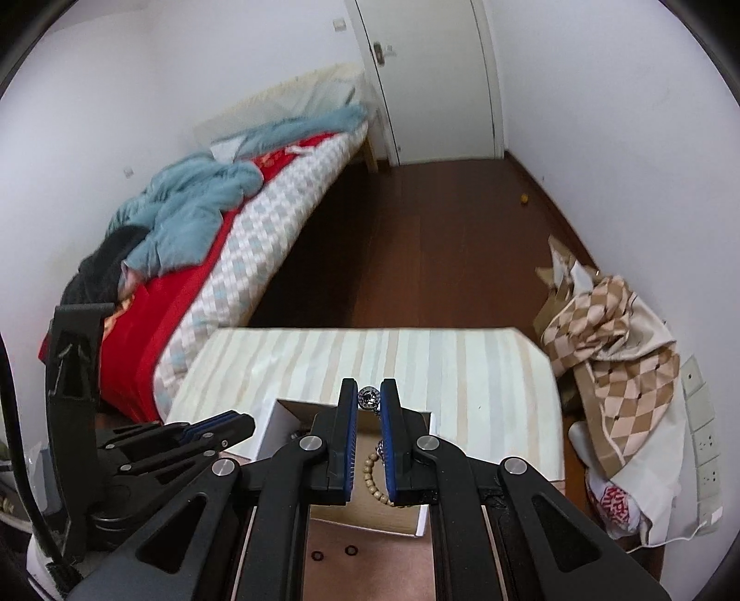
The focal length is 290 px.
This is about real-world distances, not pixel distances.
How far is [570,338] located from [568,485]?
0.398 meters

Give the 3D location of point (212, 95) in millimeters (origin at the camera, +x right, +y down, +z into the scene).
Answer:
(-1303, -1830, 1588)

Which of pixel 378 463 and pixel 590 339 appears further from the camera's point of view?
pixel 590 339

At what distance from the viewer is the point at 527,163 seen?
57.33 inches

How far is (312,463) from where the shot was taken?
0.072 m

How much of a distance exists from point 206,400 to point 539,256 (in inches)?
50.21

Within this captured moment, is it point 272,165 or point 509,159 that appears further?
point 509,159

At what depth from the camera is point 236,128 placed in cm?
179.0

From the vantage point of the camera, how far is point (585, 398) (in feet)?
1.522

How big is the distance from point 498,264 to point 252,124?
2.072 meters

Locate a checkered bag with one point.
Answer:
[615, 324]

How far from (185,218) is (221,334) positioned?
44.2cm

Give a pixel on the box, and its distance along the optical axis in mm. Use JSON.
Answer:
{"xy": [423, 523], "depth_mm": 187}

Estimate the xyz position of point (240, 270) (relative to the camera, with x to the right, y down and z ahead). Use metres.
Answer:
(-0.307, -0.105, 0.632)

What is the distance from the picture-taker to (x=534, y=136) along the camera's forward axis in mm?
1188

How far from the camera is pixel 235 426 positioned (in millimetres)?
177

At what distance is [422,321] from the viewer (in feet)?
3.256

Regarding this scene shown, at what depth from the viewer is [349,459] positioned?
7.5cm

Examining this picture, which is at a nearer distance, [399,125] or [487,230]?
[487,230]
